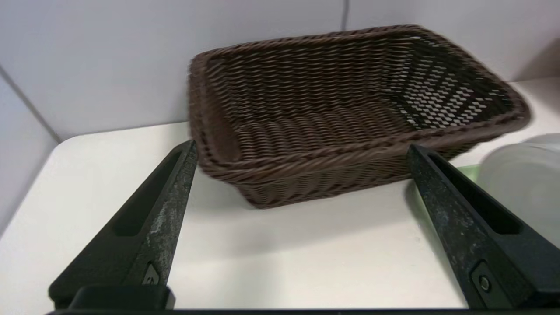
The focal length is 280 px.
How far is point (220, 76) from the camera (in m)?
0.332
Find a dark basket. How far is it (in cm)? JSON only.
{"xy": [313, 105], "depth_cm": 38.7}
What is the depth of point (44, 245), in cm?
28.2
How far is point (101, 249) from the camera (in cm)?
6.8
